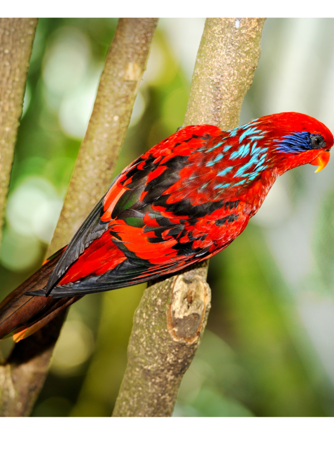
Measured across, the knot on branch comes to 2.8 cm.
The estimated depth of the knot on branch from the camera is 30.0 cm.
